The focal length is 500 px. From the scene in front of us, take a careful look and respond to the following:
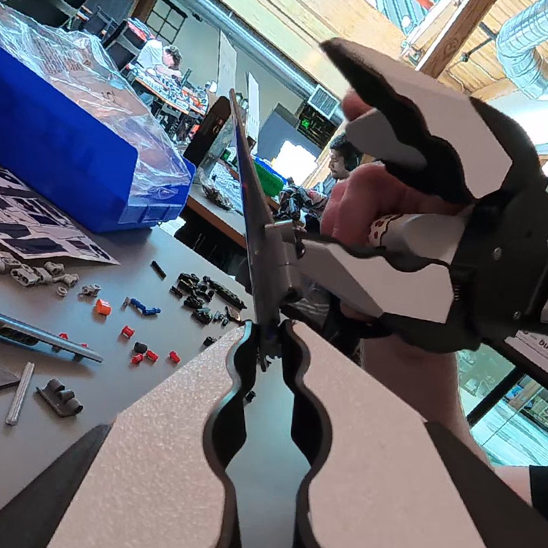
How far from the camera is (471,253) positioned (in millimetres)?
239

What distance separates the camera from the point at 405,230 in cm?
24.7

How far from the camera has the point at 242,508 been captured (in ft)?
0.946

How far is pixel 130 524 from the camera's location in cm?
6.8

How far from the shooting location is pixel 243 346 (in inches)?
4.67

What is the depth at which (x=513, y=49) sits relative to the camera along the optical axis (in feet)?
13.956

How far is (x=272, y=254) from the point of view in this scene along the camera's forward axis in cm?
13.9

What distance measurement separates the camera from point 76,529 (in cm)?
6.7
